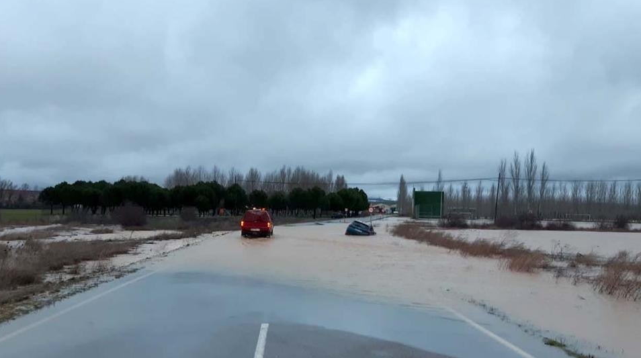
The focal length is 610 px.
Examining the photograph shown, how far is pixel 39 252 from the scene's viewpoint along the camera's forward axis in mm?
23956

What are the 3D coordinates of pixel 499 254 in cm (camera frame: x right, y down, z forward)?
(904, 384, 3085)

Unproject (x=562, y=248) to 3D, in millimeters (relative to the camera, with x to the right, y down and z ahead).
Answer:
(16570, 4748, 41819)

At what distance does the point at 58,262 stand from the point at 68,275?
2933 millimetres

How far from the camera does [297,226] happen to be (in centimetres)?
7575

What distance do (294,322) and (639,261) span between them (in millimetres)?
22217

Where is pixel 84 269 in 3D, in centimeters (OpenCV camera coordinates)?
(-797, 304, 2052)

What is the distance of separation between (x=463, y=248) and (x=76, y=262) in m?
21.3

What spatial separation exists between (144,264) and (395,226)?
5217 centimetres

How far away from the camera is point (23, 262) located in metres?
19.6

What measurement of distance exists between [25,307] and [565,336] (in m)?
10.3

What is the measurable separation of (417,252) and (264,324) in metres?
23.0

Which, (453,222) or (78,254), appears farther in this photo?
(453,222)

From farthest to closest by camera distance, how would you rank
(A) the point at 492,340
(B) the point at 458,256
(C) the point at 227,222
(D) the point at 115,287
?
(C) the point at 227,222 → (B) the point at 458,256 → (D) the point at 115,287 → (A) the point at 492,340

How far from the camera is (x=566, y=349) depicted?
928 cm

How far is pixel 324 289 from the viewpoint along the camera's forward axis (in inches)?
630

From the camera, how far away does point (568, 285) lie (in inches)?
764

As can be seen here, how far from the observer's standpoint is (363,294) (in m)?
15.3

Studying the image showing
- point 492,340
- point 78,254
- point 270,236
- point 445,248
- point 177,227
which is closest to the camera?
point 492,340

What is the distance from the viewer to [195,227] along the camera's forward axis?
5863cm

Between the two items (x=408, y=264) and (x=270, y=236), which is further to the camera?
(x=270, y=236)

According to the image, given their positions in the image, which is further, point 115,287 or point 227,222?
point 227,222

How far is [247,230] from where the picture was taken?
4476 cm
